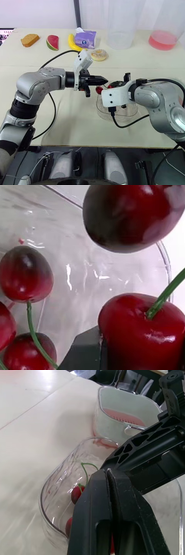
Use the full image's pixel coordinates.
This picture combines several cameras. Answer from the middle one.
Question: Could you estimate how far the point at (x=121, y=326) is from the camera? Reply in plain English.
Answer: As far as I can tell, the point at (x=121, y=326) is 8.6 cm from the camera.

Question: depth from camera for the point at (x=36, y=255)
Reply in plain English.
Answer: The distance between the lens and the point at (x=36, y=255) is 16.0 cm.

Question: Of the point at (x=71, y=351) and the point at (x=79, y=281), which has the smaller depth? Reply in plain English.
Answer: Of the point at (x=71, y=351) and the point at (x=79, y=281), the shallower in depth is the point at (x=71, y=351).

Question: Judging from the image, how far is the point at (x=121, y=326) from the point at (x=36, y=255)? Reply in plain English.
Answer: The point at (x=121, y=326) and the point at (x=36, y=255) sit about 8.6 cm from each other.

